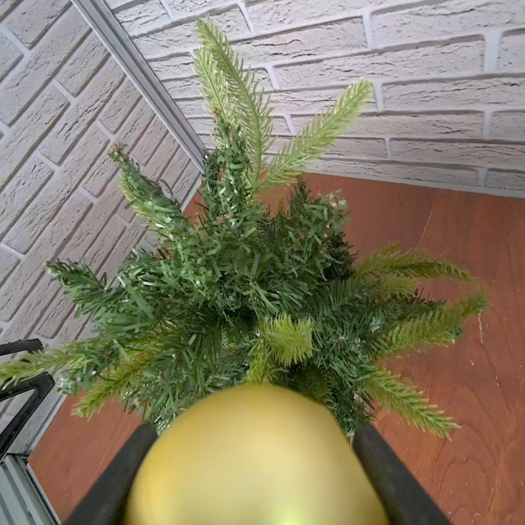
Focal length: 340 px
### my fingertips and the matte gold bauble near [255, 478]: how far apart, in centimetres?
3 cm

